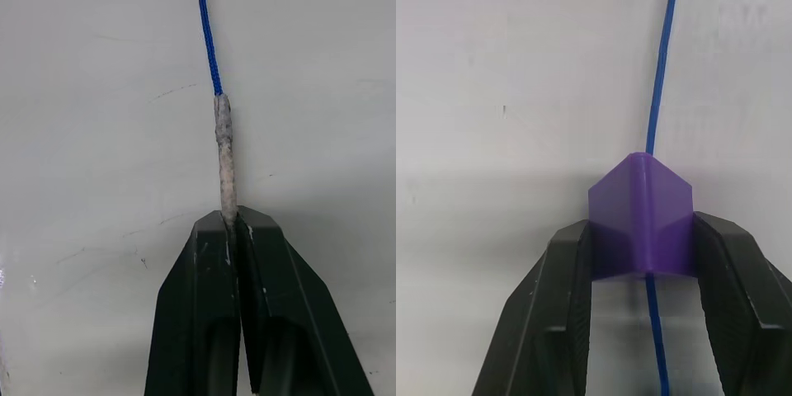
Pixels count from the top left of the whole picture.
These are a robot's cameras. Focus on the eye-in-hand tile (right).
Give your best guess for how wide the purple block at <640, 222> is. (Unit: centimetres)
~3.0 centimetres.

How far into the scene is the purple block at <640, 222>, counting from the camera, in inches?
~3.0 inches.

